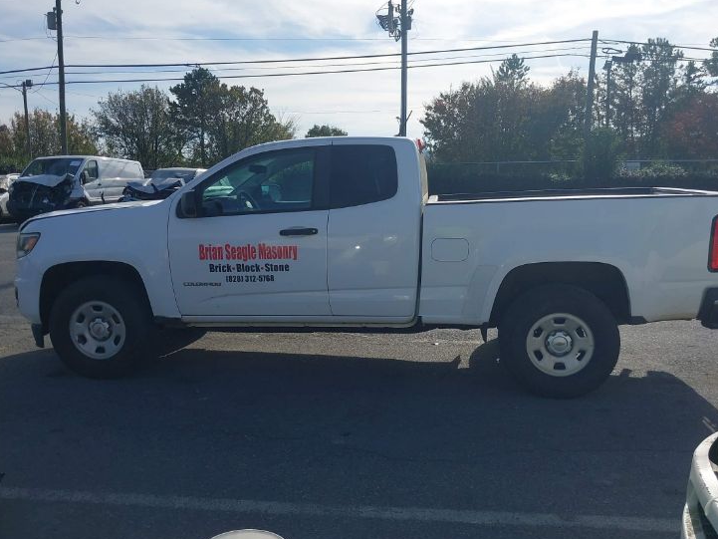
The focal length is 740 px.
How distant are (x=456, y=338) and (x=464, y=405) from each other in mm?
2314

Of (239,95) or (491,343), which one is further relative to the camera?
(239,95)

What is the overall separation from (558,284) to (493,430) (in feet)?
4.40

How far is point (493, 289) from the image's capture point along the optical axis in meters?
5.79

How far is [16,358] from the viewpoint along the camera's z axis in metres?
7.31

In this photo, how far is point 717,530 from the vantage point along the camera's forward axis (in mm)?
2435

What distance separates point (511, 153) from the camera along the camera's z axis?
4478cm

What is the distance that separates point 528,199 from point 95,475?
3.65 metres

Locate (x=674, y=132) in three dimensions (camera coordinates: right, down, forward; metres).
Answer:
(22.09, -9.62, 51.62)

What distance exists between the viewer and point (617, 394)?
601 cm

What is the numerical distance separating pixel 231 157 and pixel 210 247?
83 centimetres

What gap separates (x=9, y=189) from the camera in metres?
25.3

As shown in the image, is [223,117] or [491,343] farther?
[223,117]

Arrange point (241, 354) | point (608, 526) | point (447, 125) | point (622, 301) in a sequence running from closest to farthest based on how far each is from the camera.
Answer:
point (608, 526) → point (622, 301) → point (241, 354) → point (447, 125)

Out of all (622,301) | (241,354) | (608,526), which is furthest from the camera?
(241,354)

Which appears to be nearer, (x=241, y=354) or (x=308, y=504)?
(x=308, y=504)

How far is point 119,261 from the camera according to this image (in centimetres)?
623

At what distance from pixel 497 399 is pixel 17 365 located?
4482 mm

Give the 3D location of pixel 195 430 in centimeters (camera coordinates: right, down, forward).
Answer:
(-116, 114, 527)

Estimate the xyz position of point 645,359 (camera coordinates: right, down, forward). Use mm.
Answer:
(2746, 858, 7089)

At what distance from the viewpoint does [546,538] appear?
370 cm

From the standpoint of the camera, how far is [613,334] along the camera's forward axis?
5.66 m

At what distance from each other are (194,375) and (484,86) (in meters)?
40.6
